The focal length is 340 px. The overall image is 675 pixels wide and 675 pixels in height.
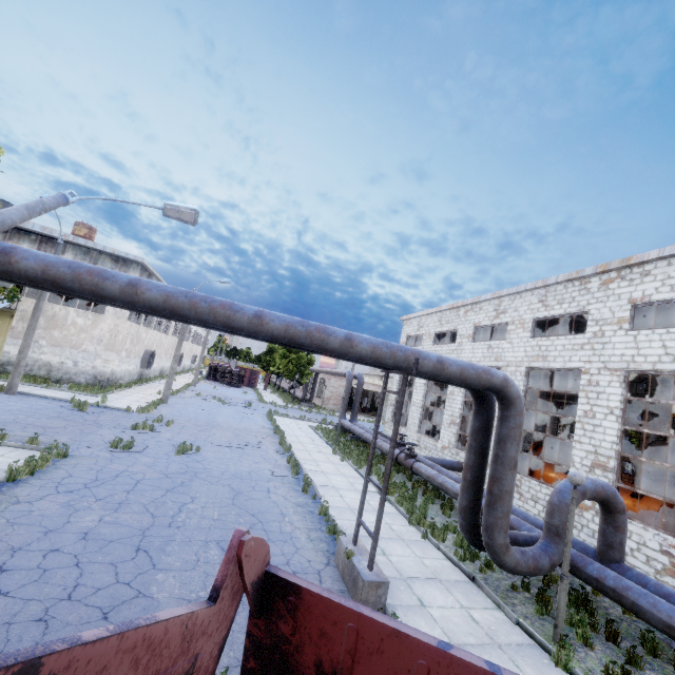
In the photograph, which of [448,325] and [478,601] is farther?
[448,325]

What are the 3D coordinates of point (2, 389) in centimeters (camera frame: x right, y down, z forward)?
(-1786, 278, 1800)

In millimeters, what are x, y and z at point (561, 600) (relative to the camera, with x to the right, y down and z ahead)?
(4620, 5424, 6957)

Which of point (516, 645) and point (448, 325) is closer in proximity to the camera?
point (516, 645)

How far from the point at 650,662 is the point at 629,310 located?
10.8 m

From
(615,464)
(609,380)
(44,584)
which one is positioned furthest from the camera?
(609,380)

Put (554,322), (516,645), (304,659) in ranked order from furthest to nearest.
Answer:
(554,322)
(516,645)
(304,659)

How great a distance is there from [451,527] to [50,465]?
42.9 ft

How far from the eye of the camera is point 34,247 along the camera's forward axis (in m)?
23.8

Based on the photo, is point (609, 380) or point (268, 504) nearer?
point (268, 504)

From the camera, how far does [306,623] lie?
239cm

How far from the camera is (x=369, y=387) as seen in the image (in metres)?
49.7

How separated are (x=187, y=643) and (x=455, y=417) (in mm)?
21252

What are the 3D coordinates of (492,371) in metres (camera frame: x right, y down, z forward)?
(3.64, 0.81, 7.96)

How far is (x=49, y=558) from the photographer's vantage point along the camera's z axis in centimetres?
625

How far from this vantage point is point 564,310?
1557cm

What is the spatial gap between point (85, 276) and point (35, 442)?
926 centimetres

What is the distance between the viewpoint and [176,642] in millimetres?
1764

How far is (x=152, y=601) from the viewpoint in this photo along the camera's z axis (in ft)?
18.9

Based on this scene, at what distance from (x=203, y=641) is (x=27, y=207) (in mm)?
7699

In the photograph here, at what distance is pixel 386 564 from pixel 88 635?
29.4 feet

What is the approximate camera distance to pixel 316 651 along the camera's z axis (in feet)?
7.75

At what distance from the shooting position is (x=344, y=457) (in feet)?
63.4
